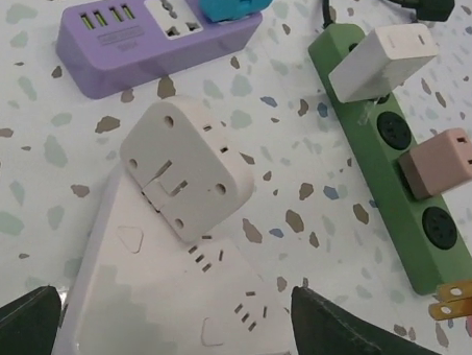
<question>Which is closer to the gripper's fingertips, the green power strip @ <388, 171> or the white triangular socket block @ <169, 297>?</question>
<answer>The white triangular socket block</answer>
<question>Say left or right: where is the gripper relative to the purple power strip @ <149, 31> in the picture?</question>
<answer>Right</answer>
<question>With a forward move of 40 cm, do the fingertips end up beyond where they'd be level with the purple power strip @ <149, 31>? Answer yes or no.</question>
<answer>Yes</answer>
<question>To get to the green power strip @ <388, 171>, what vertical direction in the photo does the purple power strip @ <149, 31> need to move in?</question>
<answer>Down</answer>
